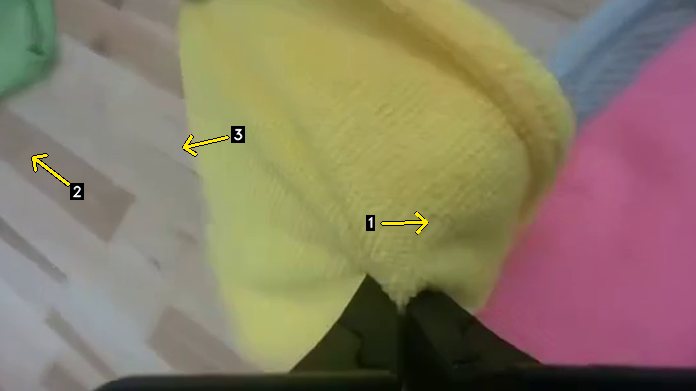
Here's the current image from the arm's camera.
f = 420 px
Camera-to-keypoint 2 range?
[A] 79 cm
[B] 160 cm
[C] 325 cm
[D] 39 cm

D

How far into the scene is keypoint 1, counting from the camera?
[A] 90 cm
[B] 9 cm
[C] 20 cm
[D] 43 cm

B

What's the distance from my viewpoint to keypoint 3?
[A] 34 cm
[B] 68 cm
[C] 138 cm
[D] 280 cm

A

